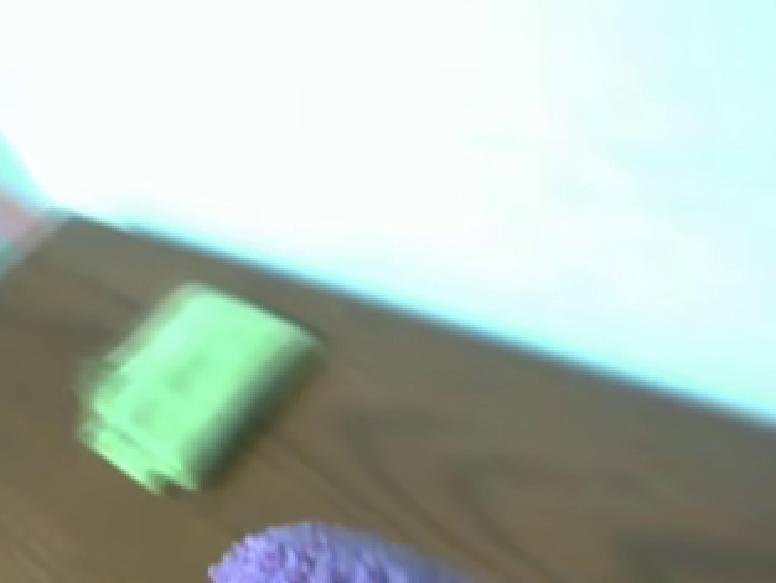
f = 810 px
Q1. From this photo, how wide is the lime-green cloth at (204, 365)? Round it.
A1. 6 inches

